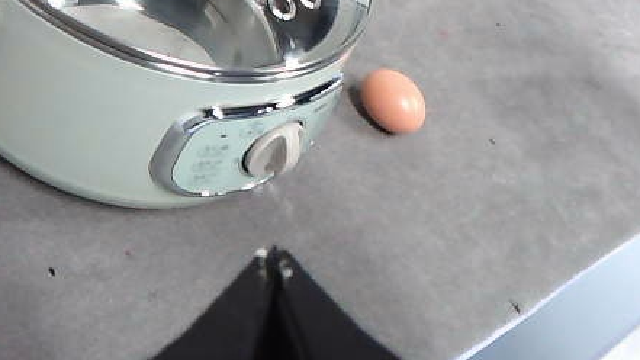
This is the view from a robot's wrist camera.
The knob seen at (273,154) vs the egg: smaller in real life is the knob.
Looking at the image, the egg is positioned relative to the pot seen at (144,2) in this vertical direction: down.
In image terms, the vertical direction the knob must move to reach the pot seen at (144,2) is up.
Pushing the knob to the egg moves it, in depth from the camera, farther
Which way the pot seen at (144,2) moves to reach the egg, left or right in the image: right.
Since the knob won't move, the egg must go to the left in the image to meet it.
